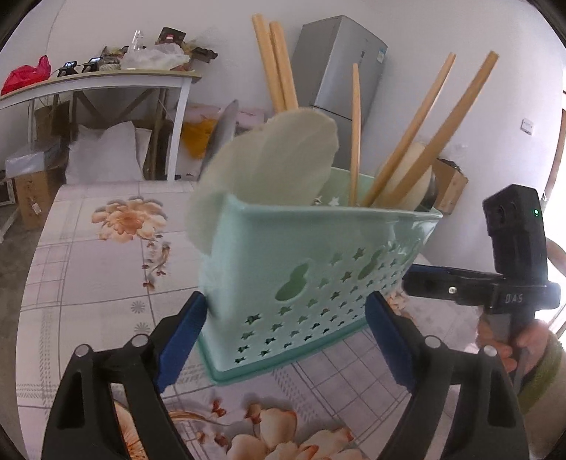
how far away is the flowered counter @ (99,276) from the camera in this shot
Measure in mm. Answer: The flowered counter @ (99,276) sits about 168 millimeters away.
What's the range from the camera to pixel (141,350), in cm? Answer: Roughly 6.1 centimeters.
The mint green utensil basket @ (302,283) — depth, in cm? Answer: 10.2 centimeters or so.
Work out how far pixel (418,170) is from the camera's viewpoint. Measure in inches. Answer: The camera is 3.6 inches from pixel (418,170).
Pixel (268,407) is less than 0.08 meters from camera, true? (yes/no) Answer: no
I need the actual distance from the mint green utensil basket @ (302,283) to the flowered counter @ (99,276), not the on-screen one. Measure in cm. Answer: 20.4 centimeters
